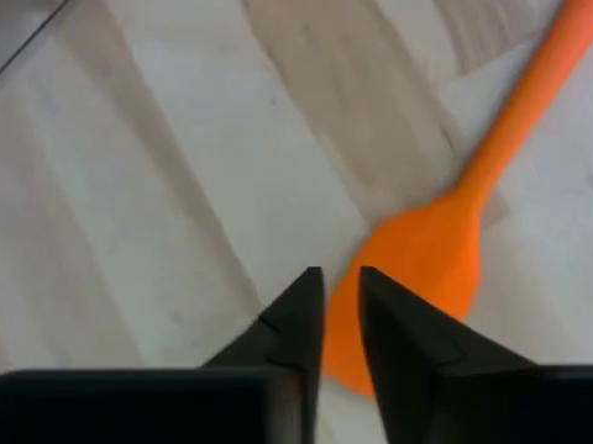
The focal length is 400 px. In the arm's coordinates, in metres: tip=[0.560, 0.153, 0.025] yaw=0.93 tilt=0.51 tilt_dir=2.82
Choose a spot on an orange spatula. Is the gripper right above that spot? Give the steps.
Orange spatula: pixel (436, 258)
Spot straight below the gripper: (355, 284)
Offset right in the image ≈ 0.026 m
Offset up in the image ≈ 0.008 m
Image right, in the arm's axes = (cos(yaw), sin(yaw)) = (cos(0.93), sin(0.93)) = (0.598, 0.802)
Image up, in the arm's axes = (-sin(yaw), cos(yaw)) = (-0.802, 0.598)
Move = offset right × image right + offset up × image up = 0.026 × (0.598, 0.802) + 0.008 × (-0.802, 0.598) = (0.009, 0.026) m
New position = tip + move = (0.560, 0.153) + (0.009, 0.026) = (0.569, 0.179) m
Length of the move = √(0.009² + 0.026²) = 0.028 m
Lined up (within 0.02 m)? 0.028 ≥ 0.02, so no
